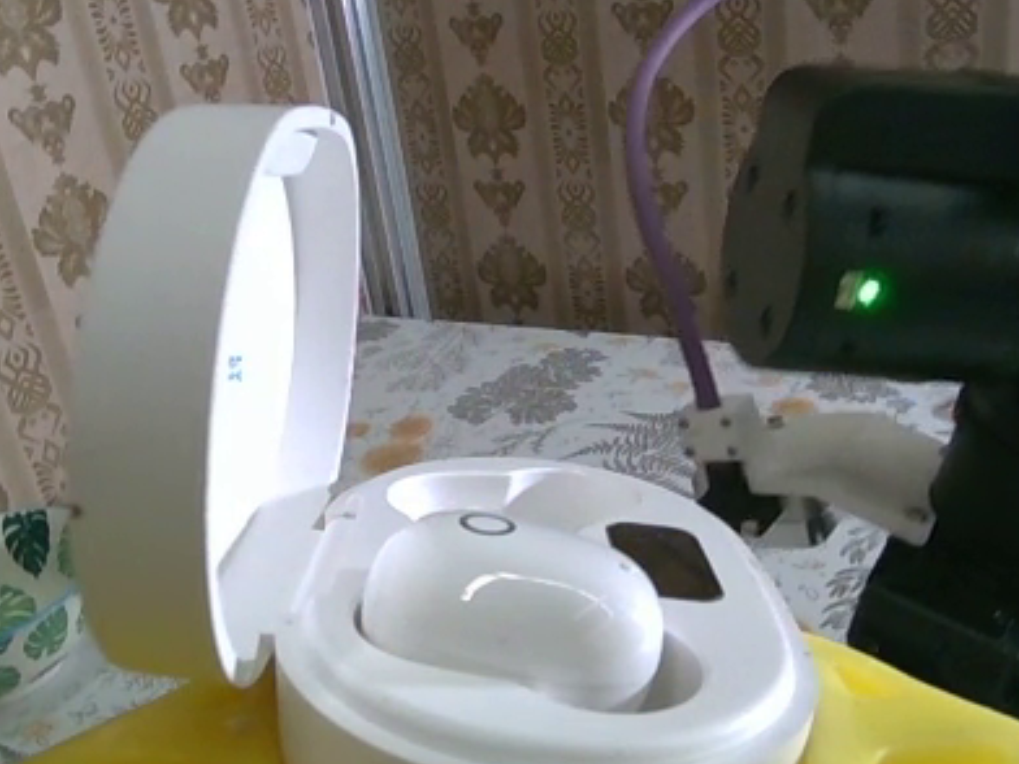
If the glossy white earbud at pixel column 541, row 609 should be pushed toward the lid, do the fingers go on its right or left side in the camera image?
right
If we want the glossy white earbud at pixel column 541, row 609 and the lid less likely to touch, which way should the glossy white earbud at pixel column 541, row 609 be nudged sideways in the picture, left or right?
right
